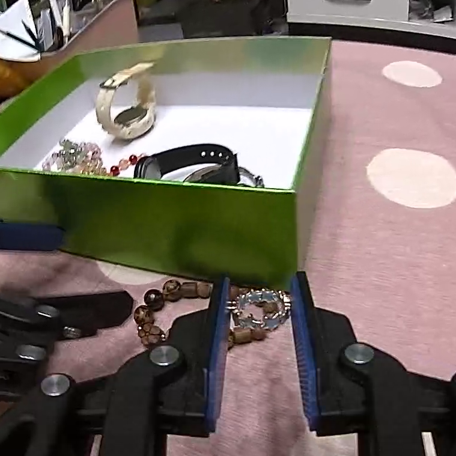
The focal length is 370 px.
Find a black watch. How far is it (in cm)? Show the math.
Pixel: (152, 167)
Edges: (139, 160), (238, 165)
Size in pixels = sqrt((238 - 139)^2 + (165 - 160)^2) = 99 px
True size ≈ 6.9 cm
Depth = focal length * true size / size in pixels = 370 * 6.9 / 99 = 25.8 cm
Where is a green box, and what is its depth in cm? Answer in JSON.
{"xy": [202, 232], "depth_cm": 17.6}
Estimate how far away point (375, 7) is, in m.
1.54
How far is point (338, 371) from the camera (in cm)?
7.7
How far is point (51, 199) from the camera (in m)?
0.19
